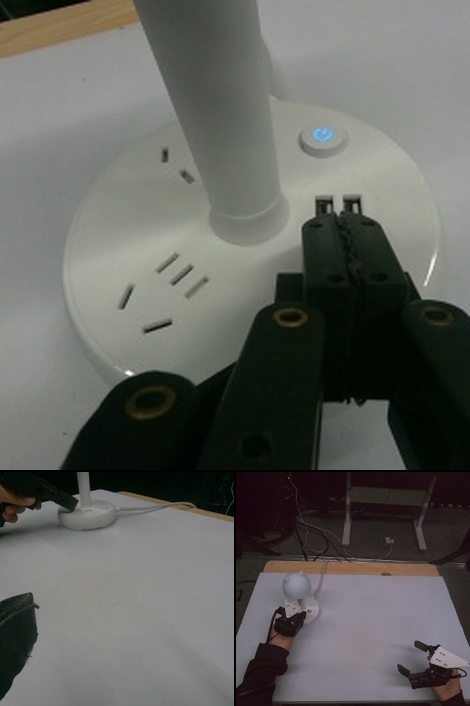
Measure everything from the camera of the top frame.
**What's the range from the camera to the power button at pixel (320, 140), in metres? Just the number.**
0.142

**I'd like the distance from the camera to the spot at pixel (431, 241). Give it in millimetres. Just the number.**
116

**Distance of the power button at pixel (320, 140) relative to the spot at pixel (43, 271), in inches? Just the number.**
4.5

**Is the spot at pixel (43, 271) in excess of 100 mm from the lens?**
yes

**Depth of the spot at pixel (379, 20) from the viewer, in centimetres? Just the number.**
23.9

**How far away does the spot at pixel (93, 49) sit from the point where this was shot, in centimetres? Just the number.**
26.5

